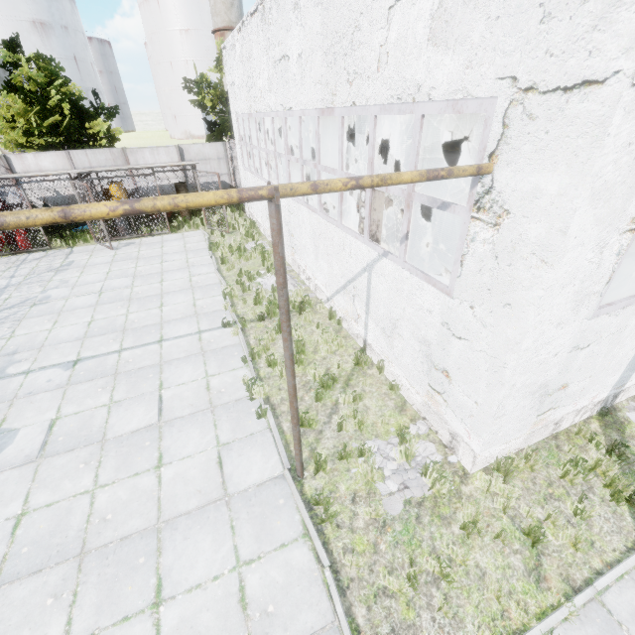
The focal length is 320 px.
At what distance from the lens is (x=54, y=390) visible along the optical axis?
283 inches

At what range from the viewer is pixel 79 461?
5.65 meters

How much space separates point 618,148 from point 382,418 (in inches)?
195

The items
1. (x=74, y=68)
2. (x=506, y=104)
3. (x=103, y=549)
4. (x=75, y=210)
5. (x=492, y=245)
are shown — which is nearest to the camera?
(x=75, y=210)

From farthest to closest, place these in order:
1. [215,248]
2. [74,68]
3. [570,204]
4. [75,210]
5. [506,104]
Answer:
[74,68]
[215,248]
[506,104]
[570,204]
[75,210]

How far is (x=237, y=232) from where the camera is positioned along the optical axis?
54.3 feet

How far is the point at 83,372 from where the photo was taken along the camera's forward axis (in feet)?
25.1

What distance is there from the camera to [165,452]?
18.9ft

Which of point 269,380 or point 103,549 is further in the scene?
point 269,380

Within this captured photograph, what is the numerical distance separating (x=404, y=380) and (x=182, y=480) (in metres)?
4.48

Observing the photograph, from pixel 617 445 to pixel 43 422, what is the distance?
35.5 ft

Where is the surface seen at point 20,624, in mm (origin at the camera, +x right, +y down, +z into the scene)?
(-3592, 3712, 3838)

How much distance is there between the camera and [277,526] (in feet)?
15.3

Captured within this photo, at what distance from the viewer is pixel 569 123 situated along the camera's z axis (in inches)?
113

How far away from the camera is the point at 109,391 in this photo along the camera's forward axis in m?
7.10

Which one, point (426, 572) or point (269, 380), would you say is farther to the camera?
point (269, 380)

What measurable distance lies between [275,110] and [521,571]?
12.3 metres

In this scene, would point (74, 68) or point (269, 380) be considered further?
point (74, 68)

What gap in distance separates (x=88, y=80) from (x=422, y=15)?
109m

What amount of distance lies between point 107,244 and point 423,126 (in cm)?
1608

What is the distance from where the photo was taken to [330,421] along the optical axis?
625 cm

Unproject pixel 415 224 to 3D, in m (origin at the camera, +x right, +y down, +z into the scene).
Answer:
(4.07, -3.86, 13.21)

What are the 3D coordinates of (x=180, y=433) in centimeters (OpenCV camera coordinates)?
(-264, 222, 611)
